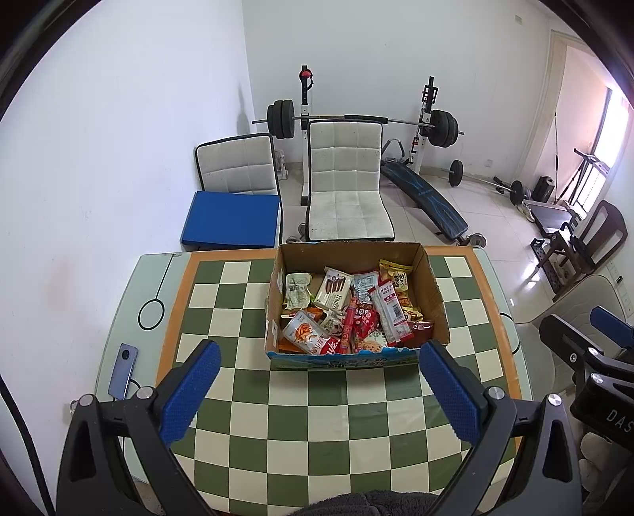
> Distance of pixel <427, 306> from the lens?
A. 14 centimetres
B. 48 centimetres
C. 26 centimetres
B. 48 centimetres
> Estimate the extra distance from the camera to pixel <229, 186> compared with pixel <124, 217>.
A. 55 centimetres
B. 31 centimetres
A. 55 centimetres
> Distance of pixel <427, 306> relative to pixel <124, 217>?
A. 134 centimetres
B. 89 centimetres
B. 89 centimetres
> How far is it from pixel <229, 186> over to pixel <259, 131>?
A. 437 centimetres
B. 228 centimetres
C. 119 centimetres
C. 119 centimetres
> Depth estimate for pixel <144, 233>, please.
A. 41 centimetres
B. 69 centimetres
B. 69 centimetres
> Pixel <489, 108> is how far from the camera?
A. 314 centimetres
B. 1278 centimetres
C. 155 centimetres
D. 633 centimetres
C. 155 centimetres
